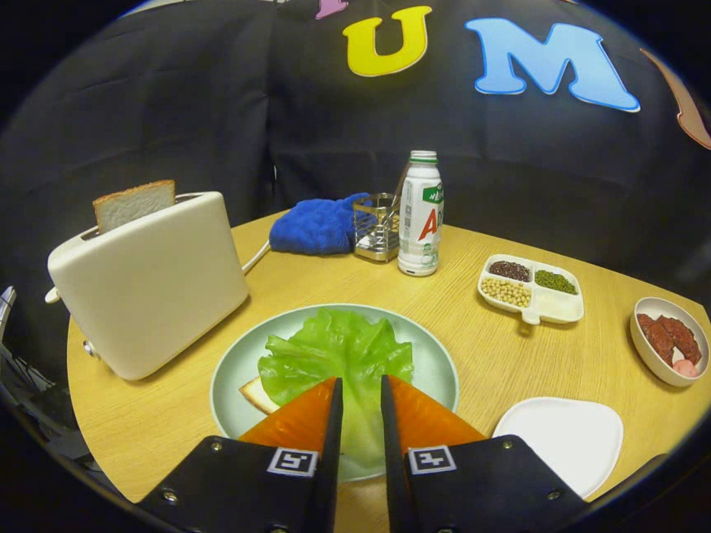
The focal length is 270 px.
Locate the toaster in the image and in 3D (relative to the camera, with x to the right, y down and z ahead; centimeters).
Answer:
[151,285], at (-19.3, 1.8, 20.2)

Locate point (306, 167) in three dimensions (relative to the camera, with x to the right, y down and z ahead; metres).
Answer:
(-0.178, -0.409, 0.909)

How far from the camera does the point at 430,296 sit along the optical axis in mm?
354

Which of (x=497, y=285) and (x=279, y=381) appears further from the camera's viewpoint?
(x=497, y=285)

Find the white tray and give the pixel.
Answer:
(564,437)

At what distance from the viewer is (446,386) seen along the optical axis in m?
0.188

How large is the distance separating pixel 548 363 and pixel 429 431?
0.733 ft

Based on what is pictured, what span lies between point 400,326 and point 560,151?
0.484m

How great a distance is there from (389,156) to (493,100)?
1.075ft

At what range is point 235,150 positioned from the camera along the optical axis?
3.053 ft

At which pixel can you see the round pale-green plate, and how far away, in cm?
(436,371), 20.9 cm

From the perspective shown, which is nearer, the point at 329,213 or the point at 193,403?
the point at 193,403

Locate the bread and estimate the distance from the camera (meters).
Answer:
[257, 395], 0.177 meters

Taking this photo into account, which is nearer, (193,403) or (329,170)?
(193,403)

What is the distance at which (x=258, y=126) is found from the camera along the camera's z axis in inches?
37.54

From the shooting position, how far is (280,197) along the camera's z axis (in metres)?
1.105

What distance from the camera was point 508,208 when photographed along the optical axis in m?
0.495

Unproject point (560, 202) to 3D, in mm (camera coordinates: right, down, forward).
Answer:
(402, -150, 407)

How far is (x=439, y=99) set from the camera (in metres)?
0.490

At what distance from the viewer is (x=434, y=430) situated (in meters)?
0.081

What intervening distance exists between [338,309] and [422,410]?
0.587 ft
